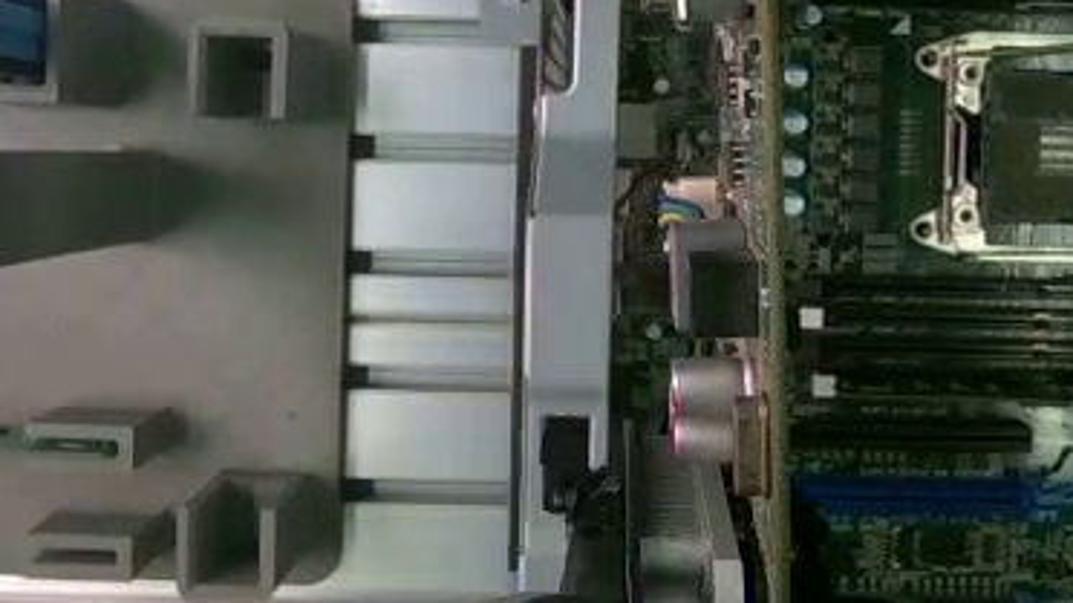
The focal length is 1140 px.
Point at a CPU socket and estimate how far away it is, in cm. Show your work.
Location: (1065, 134)
Edge pixels: (1054, 257), (1062, 35)
Span in pixels = sqrt((1062 - 1054)^2 + (257 - 35)^2) = 222 px
True span ≈ 7.3 cm
Distance from the camera = focal length * true span / span in pixels = 1140 * 7.3 / 222 = 37.5 cm
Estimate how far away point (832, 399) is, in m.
0.371
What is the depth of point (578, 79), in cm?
23.7
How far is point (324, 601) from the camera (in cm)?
39.3
